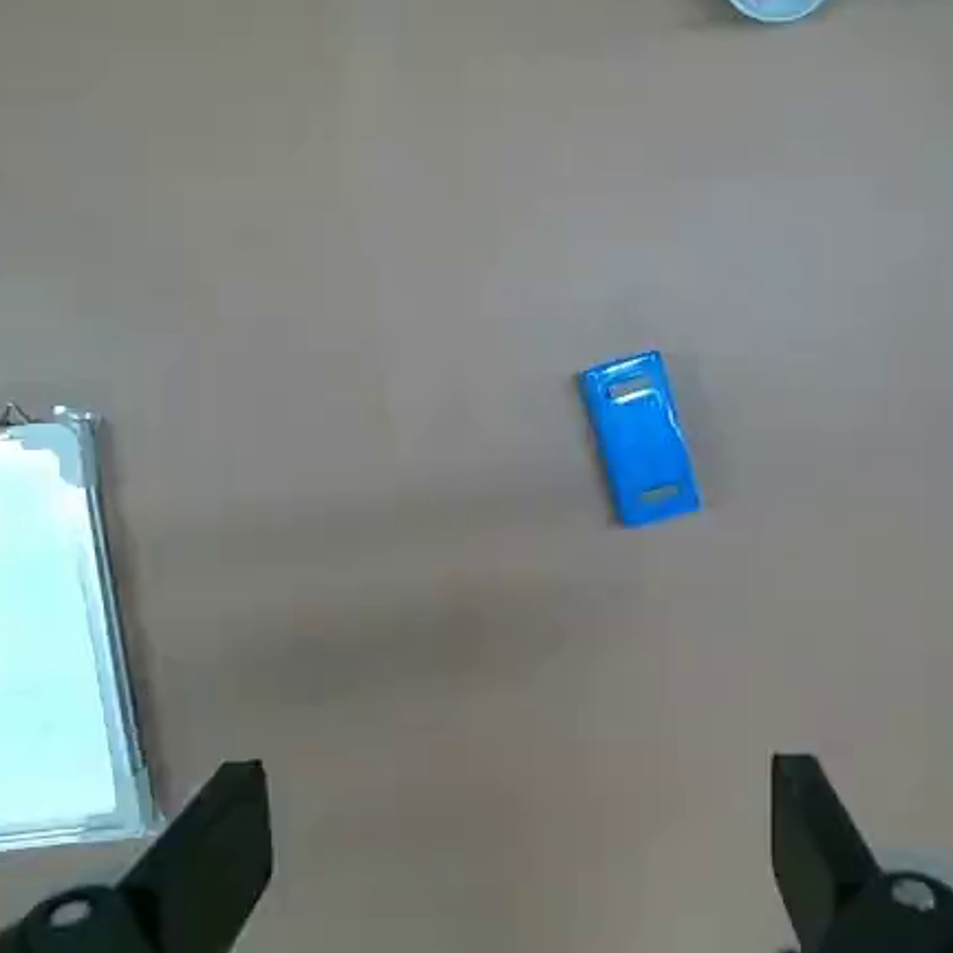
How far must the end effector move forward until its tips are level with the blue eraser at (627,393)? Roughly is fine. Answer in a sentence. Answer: Counting only the direction the gripper points, the blue eraser at (627,393) is ahead of the jaw tips by 16 in.
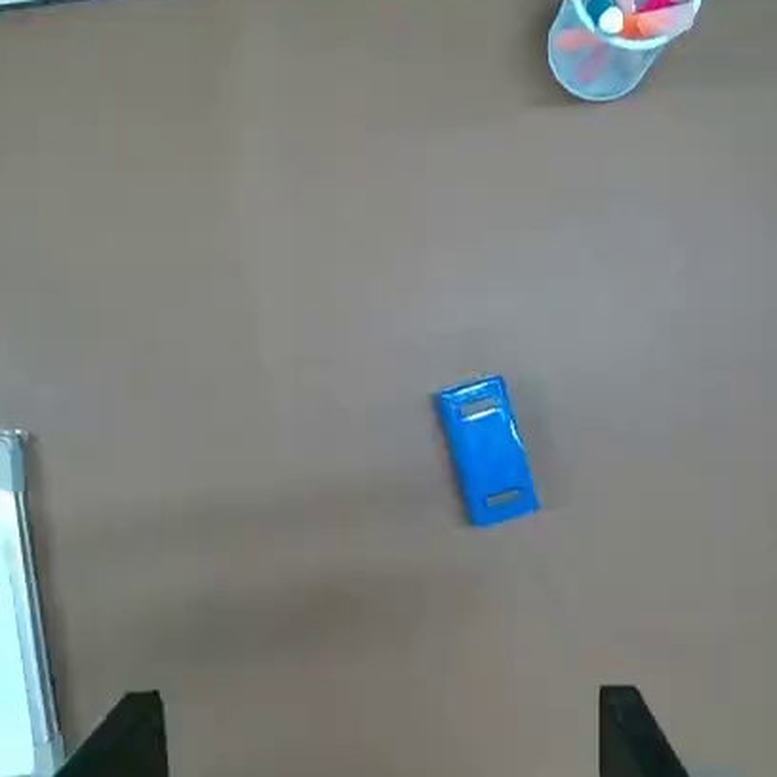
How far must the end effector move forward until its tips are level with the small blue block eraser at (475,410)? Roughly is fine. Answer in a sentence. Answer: Counting only the direction the gripper points, the small blue block eraser at (475,410) is ahead of the jaw tips by 16 in.
